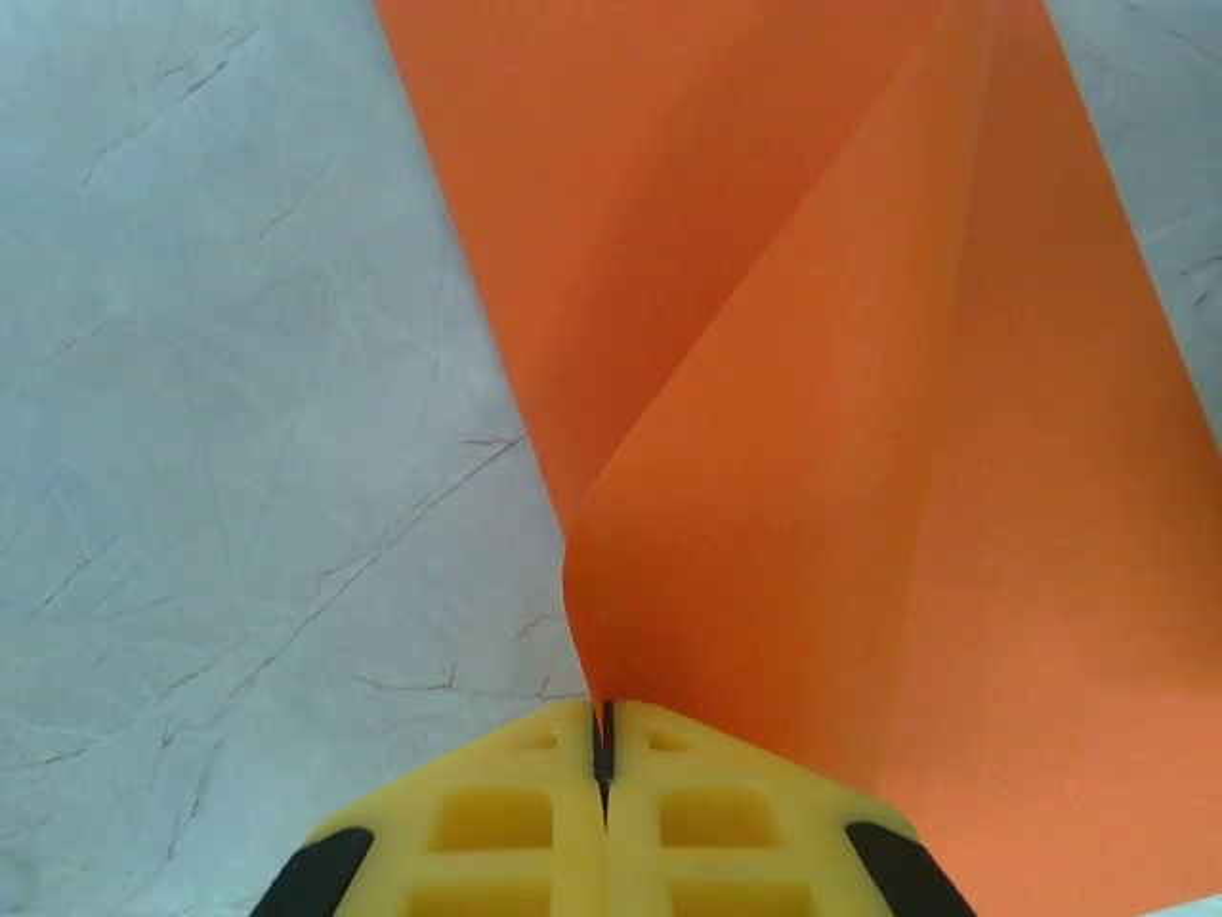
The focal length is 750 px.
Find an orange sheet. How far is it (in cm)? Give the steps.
Pixel: (875, 449)
Edges: (562, 519), (1168, 331)
Apparent size = √((1168 − 562)² + (519 − 331)²) = 634 px
Actual size ≈ 9.4 cm
Depth = focal length × actual size ÷ apparent size = 750 × 9.4 ÷ 634 = 11.1 cm
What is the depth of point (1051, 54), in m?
0.111
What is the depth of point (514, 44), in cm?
11.8
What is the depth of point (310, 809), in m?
0.121
